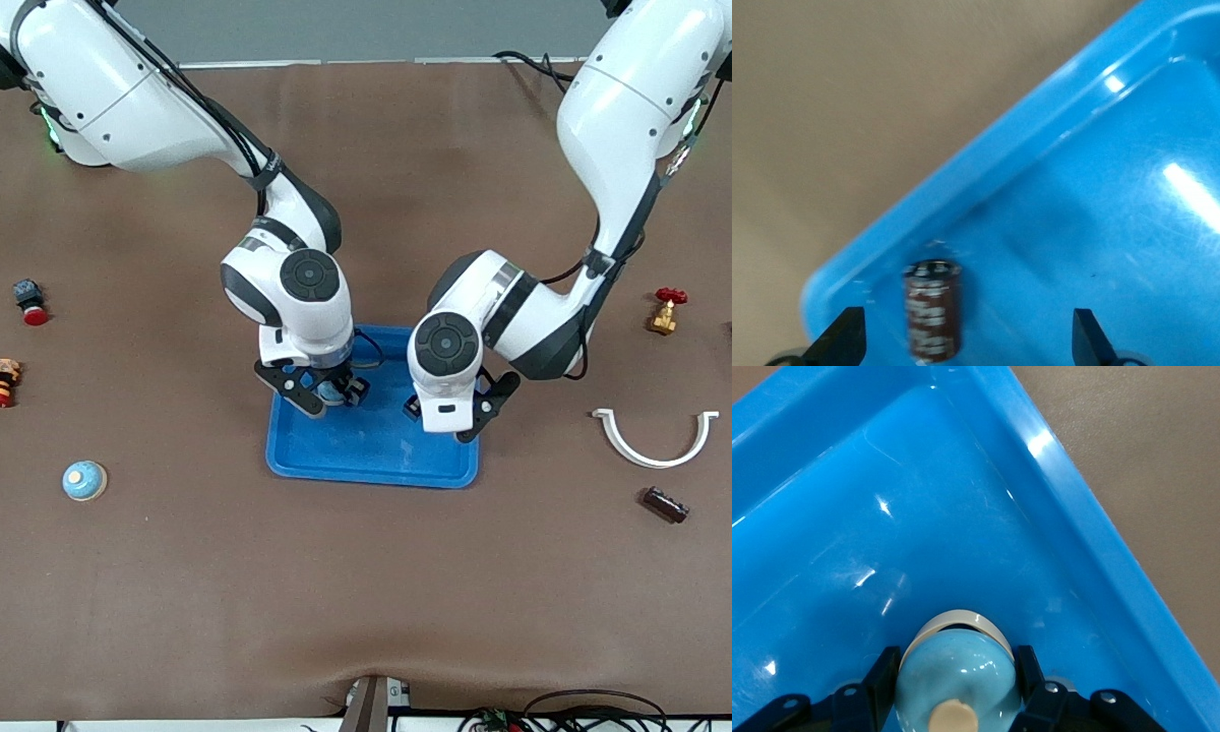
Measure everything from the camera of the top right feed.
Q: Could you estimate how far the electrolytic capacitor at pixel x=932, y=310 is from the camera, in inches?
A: approx. 6.6 inches
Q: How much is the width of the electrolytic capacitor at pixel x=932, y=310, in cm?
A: approx. 2.7 centimetres
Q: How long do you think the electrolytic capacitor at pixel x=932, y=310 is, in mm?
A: approx. 50 millimetres
